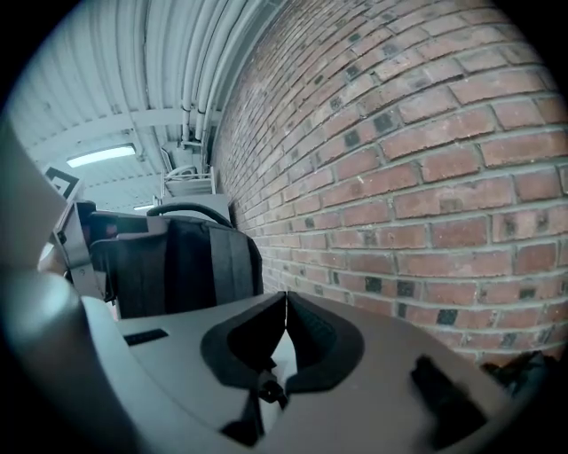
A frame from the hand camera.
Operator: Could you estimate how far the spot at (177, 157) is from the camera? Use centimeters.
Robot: The depth is 167 cm.
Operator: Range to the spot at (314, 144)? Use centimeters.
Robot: Approximately 35 cm.
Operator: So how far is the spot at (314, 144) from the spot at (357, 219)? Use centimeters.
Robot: Somewhere around 24 cm.
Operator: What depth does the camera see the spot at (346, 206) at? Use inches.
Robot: Roughly 12 in from the viewpoint.
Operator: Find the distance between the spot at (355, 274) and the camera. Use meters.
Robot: Looks like 0.31 m.
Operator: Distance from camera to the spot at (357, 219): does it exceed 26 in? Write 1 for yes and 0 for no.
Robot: 0
